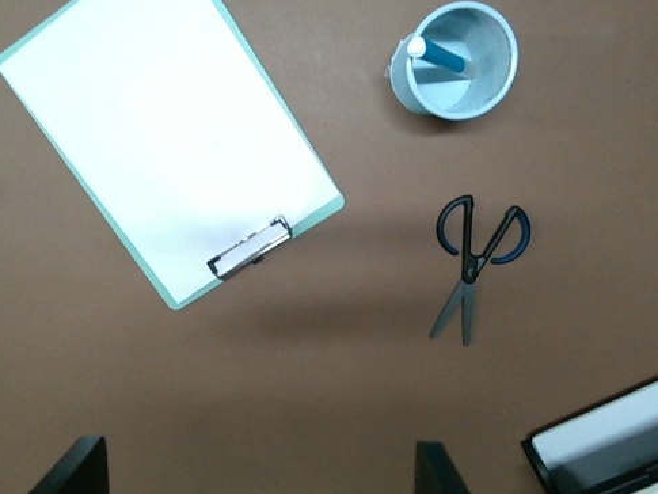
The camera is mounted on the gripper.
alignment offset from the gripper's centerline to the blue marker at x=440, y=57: 13.0 centimetres right, then 19.8 centimetres up
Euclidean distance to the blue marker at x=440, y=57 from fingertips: 37.9 centimetres
